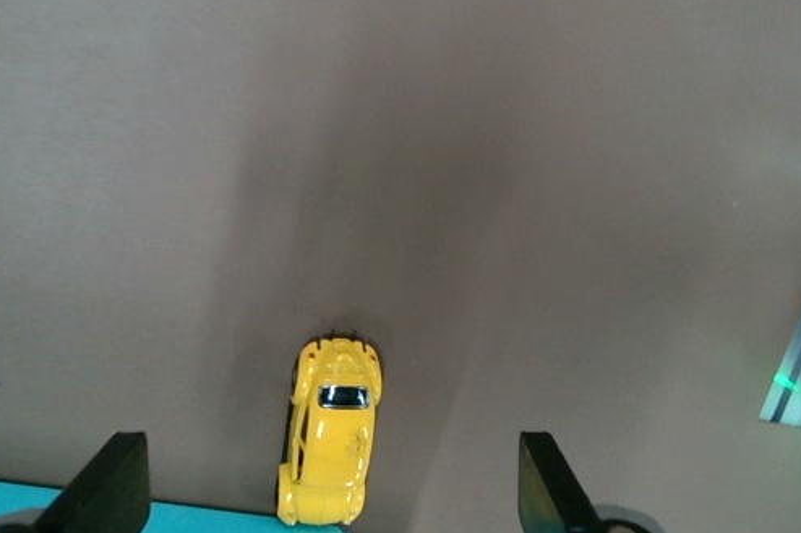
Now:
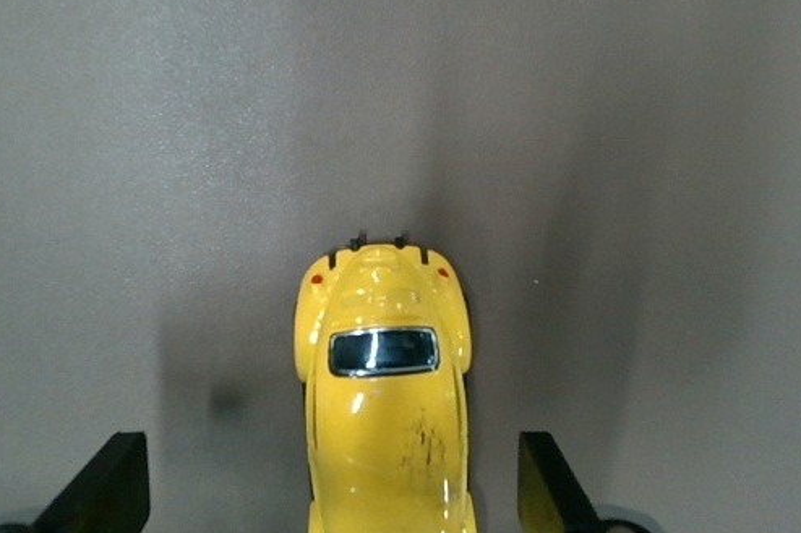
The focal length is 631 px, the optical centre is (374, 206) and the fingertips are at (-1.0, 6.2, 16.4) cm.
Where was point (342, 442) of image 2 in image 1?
[321, 436]
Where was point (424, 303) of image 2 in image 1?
[363, 374]
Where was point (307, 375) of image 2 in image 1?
[300, 402]
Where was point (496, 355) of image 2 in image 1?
[390, 399]
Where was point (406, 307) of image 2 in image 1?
[355, 376]
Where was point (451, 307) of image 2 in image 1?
[375, 376]
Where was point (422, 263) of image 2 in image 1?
[363, 351]
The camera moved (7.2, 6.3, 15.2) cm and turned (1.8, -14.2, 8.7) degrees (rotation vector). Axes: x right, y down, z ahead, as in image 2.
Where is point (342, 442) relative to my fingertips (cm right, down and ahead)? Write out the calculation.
Match in image 1: (321, 436)
Lens distortion: small
With the camera's turn undone = (321, 436) rotated by (-1.8, 14.2, -8.7) degrees = (517, 456)
Disparity in x = 517 - 342 = 175 px
Pixels from centre = 517 - 374 = 143 px
Depth = (focal length · move right - pixels from centre · move ahead) / disparity = (631 · 7.2 - 143 · 15.2) / 175 = (4543.2 - 2173.6) / 175 = 2369.6 / 175 = 13.5 cm
Right of the camera = (x - centre x) · depth / focal length = (342 - 374) · 13.5 / 631 = -0.7 cm
Down from the camera = (y - centre y) · depth / focal length = (442 - 206) · 13.5 / 631 = 5.0 cm
Offset = (right, down, depth) - fingertips = (-0.7, 5.0, 13.5) - (-1.0, 6.2, 16.4) = (0.3, -1.2, -2.9) cm
Would the fingertips close on that exact spot? maybe
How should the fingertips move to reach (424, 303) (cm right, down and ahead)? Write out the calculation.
Match in image 1: (363, 374)
Lens distortion: small
With the camera's turn undone = (363, 374) rotated by (-1.8, 14.2, -8.7) degrees = (551, 389)
Disparity in x = 551 - 424 = 127 px
Pixels from centre = 551 - 374 = 177 px
Depth = (focal length · move right - pixels from centre · move ahead) / disparity = (631 · 7.2 - 177 · 15.2) / 127 = (4543.2 - 2690.4) / 127 = 1852.8 / 127 = 14.6 cm
Right of the camera = (x - centre x) · depth / focal length = (424 - 374) · 14.6 / 631 = 1.2 cm
Down from the camera = (y - centre y) · depth / focal length = (303 - 206) · 14.6 / 631 = 2.2 cm
Offset = (right, down, depth) - fingertips = (1.2, 2.2, 14.6) - (-1.0, 6.2, 16.4) = (2.2, -4.0, -1.8) cm
Would the fingertips close on that exact spot? no
